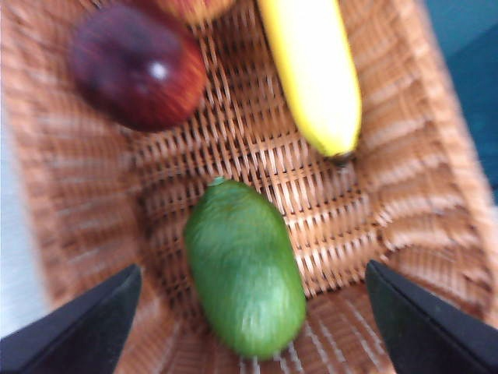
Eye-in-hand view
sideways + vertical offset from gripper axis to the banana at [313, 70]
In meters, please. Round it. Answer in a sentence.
The in-plane displacement from the gripper axis to the banana at [313, 70] amounts to 0.03 meters to the right and 0.06 meters up.
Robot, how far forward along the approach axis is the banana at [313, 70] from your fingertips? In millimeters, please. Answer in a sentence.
The remaining forward travel before the fingers are even with the banana at [313, 70] is 88 millimeters.
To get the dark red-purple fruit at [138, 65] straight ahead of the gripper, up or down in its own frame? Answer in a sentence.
For pointing at the dark red-purple fruit at [138, 65], the required vertical shift in the tool frame is up.
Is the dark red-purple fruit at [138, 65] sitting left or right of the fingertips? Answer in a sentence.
Horizontally, the dark red-purple fruit at [138, 65] is offset from the gripper to the left.
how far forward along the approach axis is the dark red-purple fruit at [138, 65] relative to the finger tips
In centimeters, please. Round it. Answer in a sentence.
Along where the gripper points, the separation between its tips and the dark red-purple fruit at [138, 65] is 6 centimeters.
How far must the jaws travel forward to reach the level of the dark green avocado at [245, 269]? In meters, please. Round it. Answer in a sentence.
The fingertips would draw level with the dark green avocado at [245, 269] after a forward move of 0.03 meters.
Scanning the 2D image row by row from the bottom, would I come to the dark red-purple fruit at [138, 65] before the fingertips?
No.
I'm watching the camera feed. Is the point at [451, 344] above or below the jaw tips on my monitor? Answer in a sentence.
The point at [451, 344] appears below the jaw tips in the shot.
